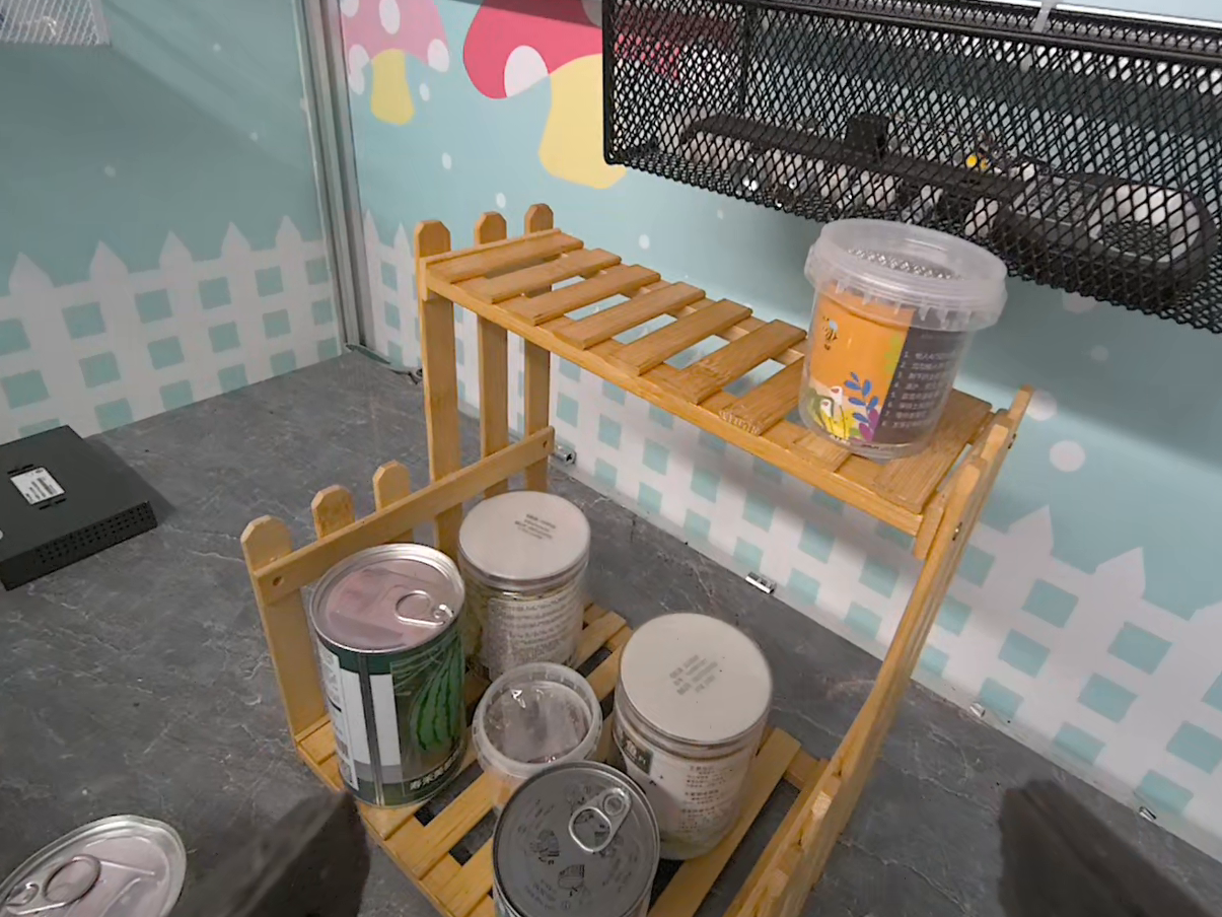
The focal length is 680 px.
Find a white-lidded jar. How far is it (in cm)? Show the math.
Position in the image: (697, 685)
Edges: (613, 726), (758, 747)
Size in the image = sqrt((758 - 613)^2 + (747 - 726)^2) = 147 px
True size ≈ 7.7 cm
Depth = focal length * true size / size in the image = 680 * 7.7 / 147 = 35.6 cm
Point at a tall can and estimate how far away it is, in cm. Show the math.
Position in the image: (385, 605)
Edges: (377, 547), (423, 799)
Size in the image = sqrt((423 - 377)^2 + (799 - 547)^2) = 256 px
True size ≈ 13.8 cm
Depth = focal length * true size / size in the image = 680 * 13.8 / 256 = 36.7 cm
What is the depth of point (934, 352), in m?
0.235
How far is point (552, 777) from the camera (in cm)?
33.3
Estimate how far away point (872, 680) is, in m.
0.547
